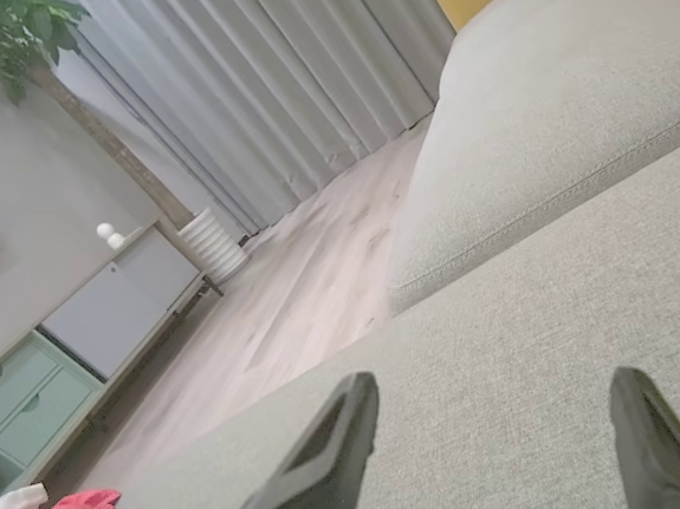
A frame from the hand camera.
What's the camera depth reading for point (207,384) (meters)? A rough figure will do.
2.2
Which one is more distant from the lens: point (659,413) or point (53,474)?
point (53,474)
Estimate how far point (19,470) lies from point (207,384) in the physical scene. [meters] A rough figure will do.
0.6
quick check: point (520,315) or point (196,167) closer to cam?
point (520,315)
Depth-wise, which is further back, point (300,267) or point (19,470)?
point (300,267)
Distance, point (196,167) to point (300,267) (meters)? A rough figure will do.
1.8
